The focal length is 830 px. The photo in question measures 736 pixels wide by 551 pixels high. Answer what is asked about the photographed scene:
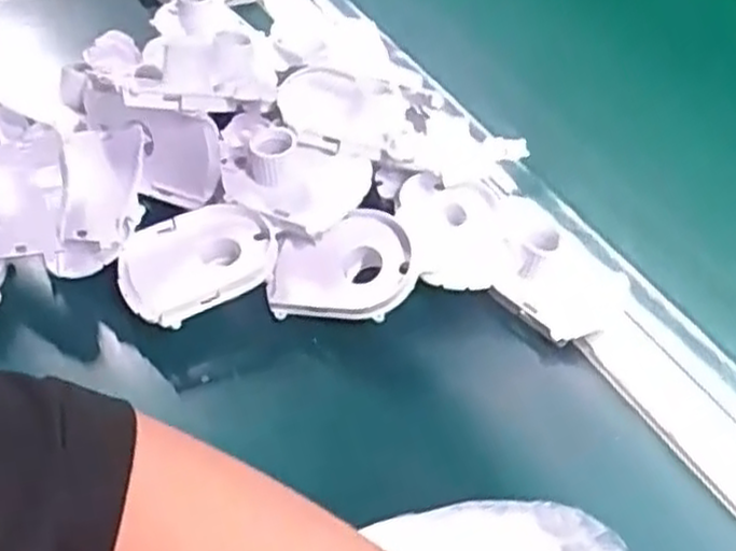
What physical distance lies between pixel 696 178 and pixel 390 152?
6.001 feet

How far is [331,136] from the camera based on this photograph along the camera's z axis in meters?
0.505

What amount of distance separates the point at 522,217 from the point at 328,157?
12.0 cm

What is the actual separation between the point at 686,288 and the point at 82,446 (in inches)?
85.16

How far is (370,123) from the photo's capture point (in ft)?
1.656

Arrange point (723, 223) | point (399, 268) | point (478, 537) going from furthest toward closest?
point (723, 223)
point (399, 268)
point (478, 537)

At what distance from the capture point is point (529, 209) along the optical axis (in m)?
0.499

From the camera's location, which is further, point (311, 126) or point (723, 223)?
point (723, 223)

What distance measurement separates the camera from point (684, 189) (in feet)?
7.278

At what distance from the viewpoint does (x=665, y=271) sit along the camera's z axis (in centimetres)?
228.0

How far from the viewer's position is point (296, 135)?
485 millimetres

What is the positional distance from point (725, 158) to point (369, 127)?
70.17 inches

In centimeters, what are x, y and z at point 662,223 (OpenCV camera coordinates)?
(78.2, -13.9, 224.3)

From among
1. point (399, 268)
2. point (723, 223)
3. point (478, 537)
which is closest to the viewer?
point (478, 537)

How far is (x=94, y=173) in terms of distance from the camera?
453mm

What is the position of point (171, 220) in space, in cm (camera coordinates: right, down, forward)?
(-11.2, -3.2, 47.1)

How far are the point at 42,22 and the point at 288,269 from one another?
1.145 ft

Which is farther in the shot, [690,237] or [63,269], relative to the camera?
[690,237]

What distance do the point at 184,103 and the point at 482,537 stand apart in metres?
0.281

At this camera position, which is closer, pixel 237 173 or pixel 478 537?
pixel 478 537

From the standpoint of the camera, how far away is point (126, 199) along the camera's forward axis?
44.7cm

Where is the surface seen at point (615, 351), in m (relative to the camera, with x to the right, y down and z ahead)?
(0.139, 0.043, 0.473)

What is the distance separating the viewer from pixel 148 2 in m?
0.669
